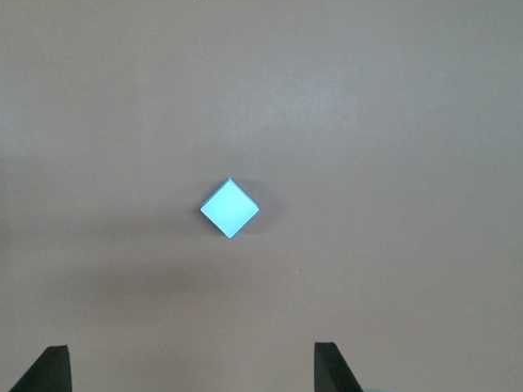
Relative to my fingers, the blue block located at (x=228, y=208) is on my right.
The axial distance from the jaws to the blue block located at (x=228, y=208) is 17.0 inches.
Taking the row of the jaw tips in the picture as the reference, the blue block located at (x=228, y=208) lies above it.
